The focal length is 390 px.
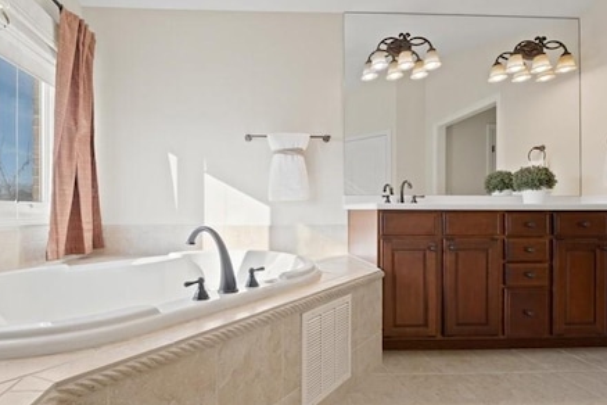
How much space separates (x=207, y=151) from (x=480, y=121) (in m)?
2.00

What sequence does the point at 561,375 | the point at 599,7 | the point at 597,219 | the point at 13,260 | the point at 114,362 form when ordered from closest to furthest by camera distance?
the point at 114,362 → the point at 13,260 → the point at 561,375 → the point at 597,219 → the point at 599,7

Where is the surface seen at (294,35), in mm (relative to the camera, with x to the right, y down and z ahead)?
(-81, -1196, 2871)

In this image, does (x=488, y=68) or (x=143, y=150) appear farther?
(x=488, y=68)

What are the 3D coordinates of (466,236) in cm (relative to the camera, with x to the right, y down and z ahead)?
(94, 20, 245)

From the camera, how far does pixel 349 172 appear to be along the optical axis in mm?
2924

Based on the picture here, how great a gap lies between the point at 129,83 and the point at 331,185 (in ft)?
5.24

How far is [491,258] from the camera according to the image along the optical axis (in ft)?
8.10

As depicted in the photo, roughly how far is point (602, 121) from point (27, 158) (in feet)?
12.3

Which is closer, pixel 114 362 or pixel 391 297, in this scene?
pixel 114 362

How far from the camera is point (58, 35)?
216cm

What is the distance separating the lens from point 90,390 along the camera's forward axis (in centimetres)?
72

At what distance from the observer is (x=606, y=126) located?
300cm

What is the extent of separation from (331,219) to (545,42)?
2.05 meters

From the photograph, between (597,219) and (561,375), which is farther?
(597,219)

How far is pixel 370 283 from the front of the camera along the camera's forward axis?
2.13 m

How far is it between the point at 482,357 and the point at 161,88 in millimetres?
2658

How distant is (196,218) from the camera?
8.86ft

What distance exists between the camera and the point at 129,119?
8.60 feet

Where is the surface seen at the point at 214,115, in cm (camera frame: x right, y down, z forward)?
(-64, -61, 275)

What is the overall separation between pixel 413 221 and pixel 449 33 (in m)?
1.55

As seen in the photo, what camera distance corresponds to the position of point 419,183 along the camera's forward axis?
9.81 ft

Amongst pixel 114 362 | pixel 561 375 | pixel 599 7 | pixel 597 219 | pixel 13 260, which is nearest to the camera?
pixel 114 362
